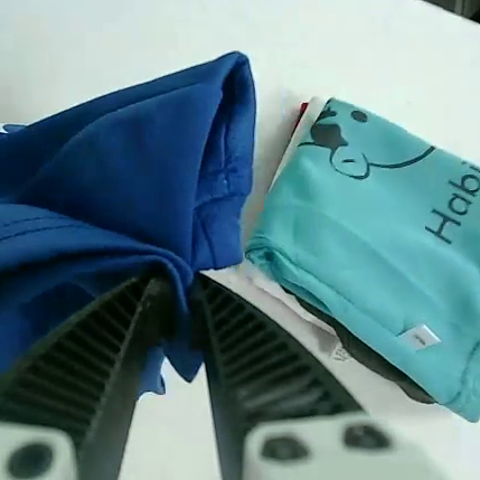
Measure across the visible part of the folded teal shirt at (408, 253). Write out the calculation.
True size ~ 14.1 cm
Opposite edges: (357, 359), (457, 155)
Size in the image = sqrt((457 - 357)**2 + (359 - 155)**2) = 227 px
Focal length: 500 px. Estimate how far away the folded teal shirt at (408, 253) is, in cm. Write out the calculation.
Distance = focal length * true size / size in the image = 500 * 14.1 / 227 = 31.1 cm
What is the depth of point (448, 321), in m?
0.284
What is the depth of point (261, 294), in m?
0.340
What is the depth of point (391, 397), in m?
0.338
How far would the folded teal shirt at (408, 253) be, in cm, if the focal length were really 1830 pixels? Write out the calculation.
Distance = focal length * true size / size in the image = 1830 * 14.1 / 227 = 113.7 cm
